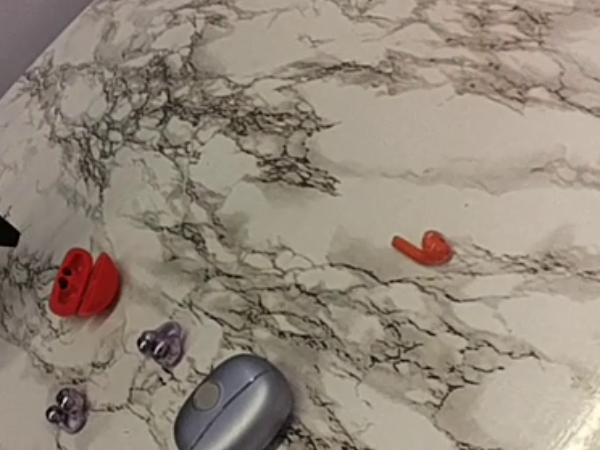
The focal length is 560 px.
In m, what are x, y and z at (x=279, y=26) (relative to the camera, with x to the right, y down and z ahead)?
(-0.014, -0.168, 0.453)

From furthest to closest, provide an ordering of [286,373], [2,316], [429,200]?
1. [2,316]
2. [429,200]
3. [286,373]

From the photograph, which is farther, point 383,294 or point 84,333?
point 84,333

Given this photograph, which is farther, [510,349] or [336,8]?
[336,8]

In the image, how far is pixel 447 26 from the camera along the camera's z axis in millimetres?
369

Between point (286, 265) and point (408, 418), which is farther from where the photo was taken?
point (286, 265)

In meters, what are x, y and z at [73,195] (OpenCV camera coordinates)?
(-0.193, -0.025, 0.447)

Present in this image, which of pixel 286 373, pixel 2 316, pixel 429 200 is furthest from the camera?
pixel 2 316

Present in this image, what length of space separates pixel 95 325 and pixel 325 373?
17.0cm

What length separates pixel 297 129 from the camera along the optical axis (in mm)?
372

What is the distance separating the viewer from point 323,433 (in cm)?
25.2

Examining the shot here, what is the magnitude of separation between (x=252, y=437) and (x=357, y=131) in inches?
7.81

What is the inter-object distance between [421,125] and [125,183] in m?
0.233

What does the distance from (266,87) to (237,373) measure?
9.17 inches

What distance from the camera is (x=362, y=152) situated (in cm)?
33.8

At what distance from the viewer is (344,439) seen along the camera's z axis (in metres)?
0.246

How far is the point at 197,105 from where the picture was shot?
1.439ft

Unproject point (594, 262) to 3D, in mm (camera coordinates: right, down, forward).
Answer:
(141, 17, 241)

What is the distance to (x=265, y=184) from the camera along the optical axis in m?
0.358

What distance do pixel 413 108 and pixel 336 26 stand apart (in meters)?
0.122

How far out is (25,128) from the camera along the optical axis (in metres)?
0.567

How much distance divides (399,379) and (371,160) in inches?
5.36

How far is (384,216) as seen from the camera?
306mm
